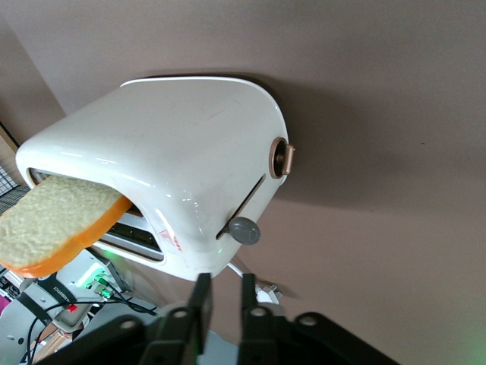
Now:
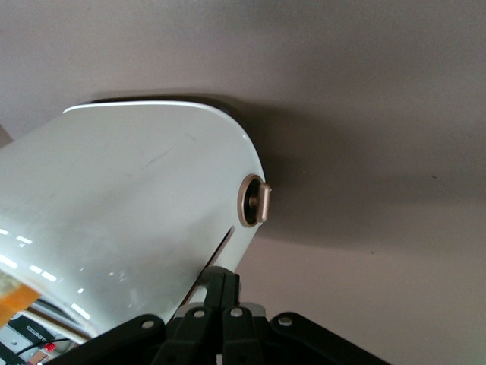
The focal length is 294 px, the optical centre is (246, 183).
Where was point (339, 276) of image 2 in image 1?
[343, 234]
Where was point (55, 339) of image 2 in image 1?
[77, 301]
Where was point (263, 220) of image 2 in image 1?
[287, 173]
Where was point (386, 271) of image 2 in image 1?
[383, 228]
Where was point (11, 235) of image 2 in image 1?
[119, 157]
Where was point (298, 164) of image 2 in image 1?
[315, 133]
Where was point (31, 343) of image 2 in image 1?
[57, 302]
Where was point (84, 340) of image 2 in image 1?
[144, 257]
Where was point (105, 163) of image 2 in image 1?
[175, 116]
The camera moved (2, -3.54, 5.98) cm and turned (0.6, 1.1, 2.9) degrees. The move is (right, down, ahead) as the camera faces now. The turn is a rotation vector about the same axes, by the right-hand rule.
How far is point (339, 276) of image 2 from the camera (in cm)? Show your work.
Same point in image 1: (343, 234)
Lens distortion: small
Without the rotation = (343, 234) rotated by (-0.6, -1.1, -2.9) degrees = (339, 232)
Shift in y = 232 − 276 = -44 px
Pixels from centre = 232 − 183 = 49 px
Depth = (focal length × move down − pixels from centre × move ahead) / shift = (294 × (-3.54) − 49 × 5.98) / (-44) = (-1040.76 − 293.02) / (-44) = -1333.78 / (-44) = 30.3 cm
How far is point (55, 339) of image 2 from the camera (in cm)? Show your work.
Same point in image 1: (77, 301)
Lens distortion: small
Without the rotation = (77, 301) rotated by (-0.6, -1.1, -2.9) degrees = (75, 315)
Shift in y = 315 − 339 = -24 px
Pixels from centre = 315 − 183 = 132 px
Depth = (focal length × move down − pixels from centre × move ahead) / shift = (294 × (-3.54) − 132 × 5.98) / (-24) = (-1040.76 − 789.36) / (-24) = -1830.12 / (-24) = 76.3 cm
